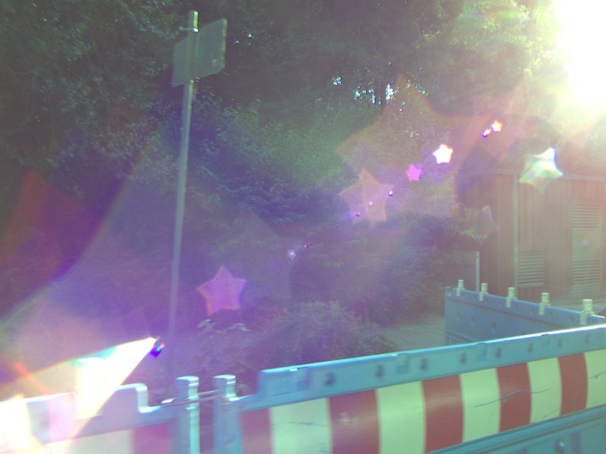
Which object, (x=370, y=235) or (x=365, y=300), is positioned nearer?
(x=365, y=300)

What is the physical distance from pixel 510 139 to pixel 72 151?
36.3 ft

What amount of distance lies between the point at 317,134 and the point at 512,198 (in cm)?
471

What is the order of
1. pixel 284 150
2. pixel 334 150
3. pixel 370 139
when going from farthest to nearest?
pixel 370 139 > pixel 334 150 > pixel 284 150

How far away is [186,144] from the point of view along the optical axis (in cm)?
938

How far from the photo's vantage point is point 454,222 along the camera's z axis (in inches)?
378

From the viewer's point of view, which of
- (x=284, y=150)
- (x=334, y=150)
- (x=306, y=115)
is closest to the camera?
(x=284, y=150)

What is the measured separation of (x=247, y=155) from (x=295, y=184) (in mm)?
913

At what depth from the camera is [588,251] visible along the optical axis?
42.0ft

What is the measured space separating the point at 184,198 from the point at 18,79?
2.96 metres

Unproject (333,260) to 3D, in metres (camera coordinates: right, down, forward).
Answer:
(0.48, 0.50, 7.94)

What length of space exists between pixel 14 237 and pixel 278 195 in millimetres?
3712

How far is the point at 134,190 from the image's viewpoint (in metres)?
8.07

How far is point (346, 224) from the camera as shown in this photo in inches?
342

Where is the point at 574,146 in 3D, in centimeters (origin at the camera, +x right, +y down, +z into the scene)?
(1463, -416, 2706)

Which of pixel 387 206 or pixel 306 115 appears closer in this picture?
pixel 387 206

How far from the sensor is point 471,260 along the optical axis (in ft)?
34.4

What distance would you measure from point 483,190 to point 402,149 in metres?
2.46

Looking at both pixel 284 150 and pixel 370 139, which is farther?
pixel 370 139

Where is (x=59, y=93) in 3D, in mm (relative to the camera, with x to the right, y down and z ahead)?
(-3250, -1722, 6989)

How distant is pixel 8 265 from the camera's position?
22.8 ft

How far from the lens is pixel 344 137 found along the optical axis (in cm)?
955

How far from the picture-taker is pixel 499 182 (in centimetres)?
1098
